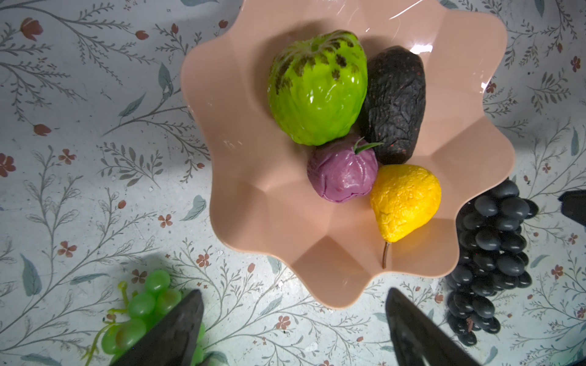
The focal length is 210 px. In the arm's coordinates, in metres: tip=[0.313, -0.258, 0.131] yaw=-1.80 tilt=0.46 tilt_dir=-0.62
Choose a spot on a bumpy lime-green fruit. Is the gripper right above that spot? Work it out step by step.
Bumpy lime-green fruit: pixel (318, 80)
Where the gripper would land: (277, 248)
Offset right in the image ≈ 0.022 m
Offset up in the image ≈ 0.107 m
Image right, in the arm's axes = (cos(yaw), sin(yaw)) = (cos(-1.80), sin(-1.80)) = (-0.227, -0.974)
Image up, in the arm's axes = (-sin(yaw), cos(yaw)) = (0.974, -0.227)
Move = offset right * image right + offset up * image up = 0.022 * (-0.227, -0.974) + 0.107 * (0.974, -0.227) = (0.099, -0.046) m
Goal = tip + move = (0.313, -0.258) + (0.099, -0.046) = (0.412, -0.304) m
Length of the move = sqrt(0.099^2 + (-0.046)^2) = 0.109 m
Lined up (within 0.02 m)? 0.109 >= 0.02, so no
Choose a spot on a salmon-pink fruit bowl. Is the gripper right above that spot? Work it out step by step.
Salmon-pink fruit bowl: pixel (271, 216)
Where the gripper would land: (277, 248)
Offset right in the image ≈ -0.003 m
Offset up in the image ≈ 0.020 m
Image right, in the arm's axes = (cos(yaw), sin(yaw)) = (cos(-1.80), sin(-1.80)) = (-0.227, -0.974)
Image up, in the arm's axes = (-sin(yaw), cos(yaw)) = (0.974, -0.227)
Move = offset right * image right + offset up * image up = -0.003 * (-0.227, -0.974) + 0.020 * (0.974, -0.227) = (0.020, -0.002) m
Goal = tip + move = (0.313, -0.258) + (0.020, -0.002) = (0.333, -0.260) m
Length of the move = sqrt(0.020^2 + (-0.002)^2) = 0.02010 m
Lined up (within 0.02 m)? 0.02010 >= 0.02, so no
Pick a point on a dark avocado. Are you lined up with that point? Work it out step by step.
Dark avocado: pixel (389, 120)
Where the gripper would land: (277, 248)
Offset right in the image ≈ 0.088 m
Offset up in the image ≈ 0.092 m
Image right, in the arm's axes = (cos(yaw), sin(yaw)) = (cos(-1.80), sin(-1.80)) = (-0.227, -0.974)
Image up, in the arm's axes = (-sin(yaw), cos(yaw)) = (0.974, -0.227)
Move = offset right * image right + offset up * image up = 0.088 * (-0.227, -0.974) + 0.092 * (0.974, -0.227) = (0.070, -0.107) m
Goal = tip + move = (0.313, -0.258) + (0.070, -0.107) = (0.383, -0.365) m
Length of the move = sqrt(0.070^2 + (-0.107)^2) = 0.128 m
Lined up (within 0.02 m)? 0.128 >= 0.02, so no
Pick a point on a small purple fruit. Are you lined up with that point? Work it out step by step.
Small purple fruit: pixel (342, 165)
Where the gripper would land: (277, 248)
Offset right in the image ≈ 0.049 m
Offset up in the image ≈ 0.059 m
Image right, in the arm's axes = (cos(yaw), sin(yaw)) = (cos(-1.80), sin(-1.80)) = (-0.227, -0.974)
Image up, in the arm's axes = (-sin(yaw), cos(yaw)) = (0.974, -0.227)
Move = offset right * image right + offset up * image up = 0.049 * (-0.227, -0.974) + 0.059 * (0.974, -0.227) = (0.046, -0.061) m
Goal = tip + move = (0.313, -0.258) + (0.046, -0.061) = (0.359, -0.319) m
Length of the move = sqrt(0.046^2 + (-0.061)^2) = 0.076 m
Lined up (within 0.02 m)? 0.076 >= 0.02, so no
